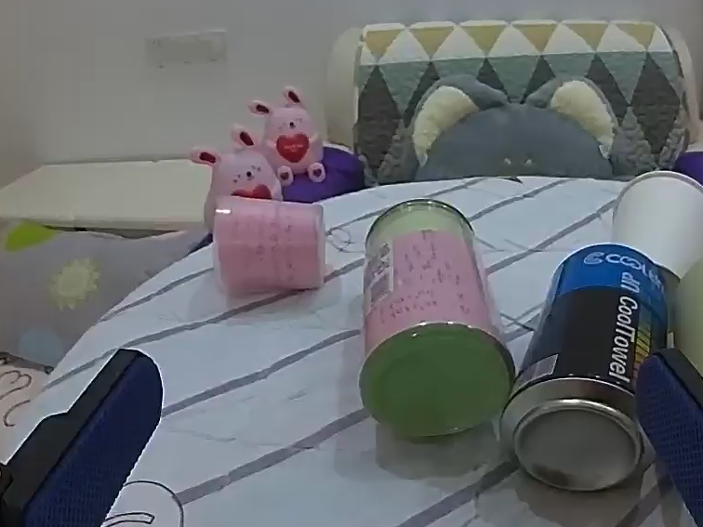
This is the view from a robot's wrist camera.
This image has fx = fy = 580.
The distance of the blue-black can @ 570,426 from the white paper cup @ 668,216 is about 16 centimetres.
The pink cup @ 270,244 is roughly 7 centimetres across.
